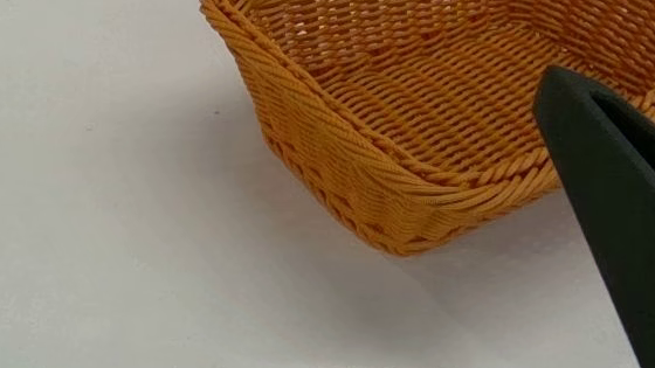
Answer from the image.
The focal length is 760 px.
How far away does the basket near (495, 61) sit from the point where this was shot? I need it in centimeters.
Around 52.9 cm.
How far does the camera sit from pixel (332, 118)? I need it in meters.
About 0.332 m from the camera.
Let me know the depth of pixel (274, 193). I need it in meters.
The camera is 0.409 m from pixel (274, 193).
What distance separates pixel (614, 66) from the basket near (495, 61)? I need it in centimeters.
My estimate is 7.6 cm.
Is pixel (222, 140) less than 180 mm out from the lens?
No.
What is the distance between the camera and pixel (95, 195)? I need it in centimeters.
Approximately 38.3 cm.
